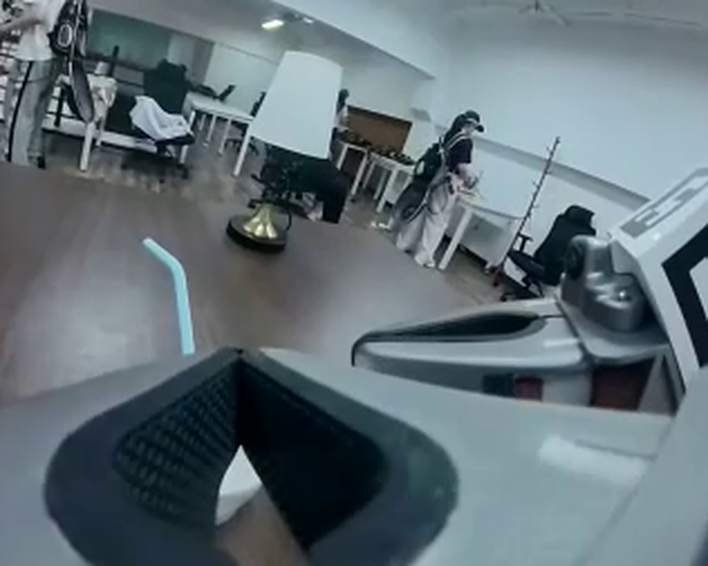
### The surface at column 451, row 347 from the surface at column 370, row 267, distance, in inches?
24.8 inches

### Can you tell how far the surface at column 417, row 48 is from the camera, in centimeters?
378.3 centimeters

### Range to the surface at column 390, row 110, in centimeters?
468.8 centimeters

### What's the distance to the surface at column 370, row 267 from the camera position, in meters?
0.784 meters

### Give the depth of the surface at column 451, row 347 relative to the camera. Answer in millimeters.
156 millimeters

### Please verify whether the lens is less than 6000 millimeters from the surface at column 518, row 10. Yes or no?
yes

